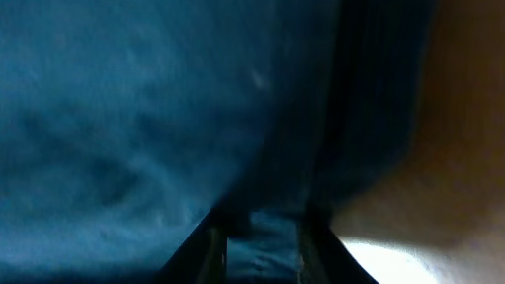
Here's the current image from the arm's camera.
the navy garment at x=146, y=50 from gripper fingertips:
62 millimeters
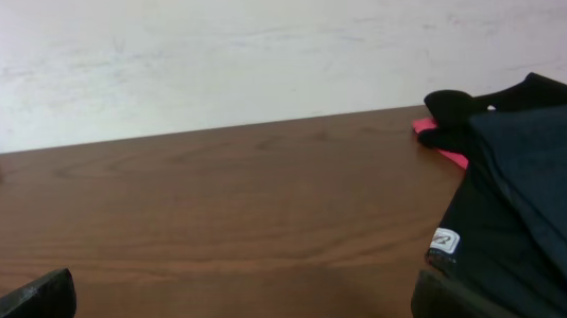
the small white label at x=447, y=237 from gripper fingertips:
296 millimeters
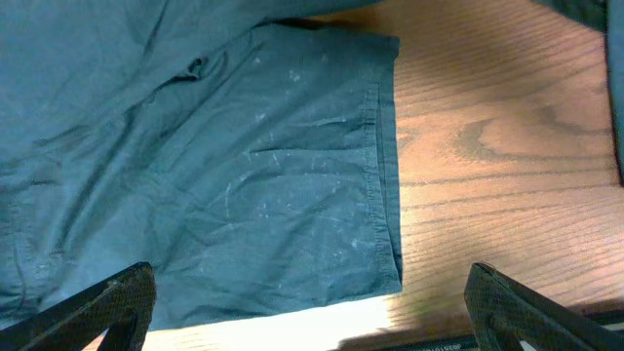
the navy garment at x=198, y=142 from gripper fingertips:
256 millimeters
